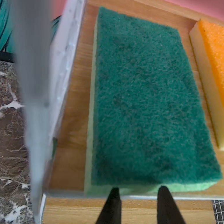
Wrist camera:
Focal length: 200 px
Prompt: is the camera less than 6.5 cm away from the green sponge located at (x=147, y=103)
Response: No.

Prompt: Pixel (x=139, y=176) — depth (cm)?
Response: 10.1 cm from the camera.

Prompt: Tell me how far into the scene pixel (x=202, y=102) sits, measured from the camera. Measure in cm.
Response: The camera is 15.2 cm from pixel (x=202, y=102).

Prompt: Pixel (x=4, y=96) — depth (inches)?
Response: About 15.0 in from the camera.

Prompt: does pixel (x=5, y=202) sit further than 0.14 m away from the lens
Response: Yes.

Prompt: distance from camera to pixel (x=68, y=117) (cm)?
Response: 12.4 cm from the camera.

